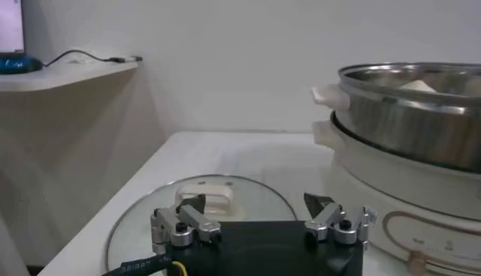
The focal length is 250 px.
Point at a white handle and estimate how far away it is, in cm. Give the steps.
Position in the image: (329, 97)
Edges: (313, 97), (349, 97)
Apparent span = 349 - 313 = 36 px
Physical span ≈ 4.6 cm
Distance from the camera = focal length * physical span / apparent span = 250 * 4.6 / 36 = 31.9 cm
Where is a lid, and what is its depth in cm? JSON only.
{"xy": [246, 192], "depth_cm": 45.5}
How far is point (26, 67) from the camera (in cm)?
47.7
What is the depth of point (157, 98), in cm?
73.8
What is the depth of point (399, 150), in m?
0.267
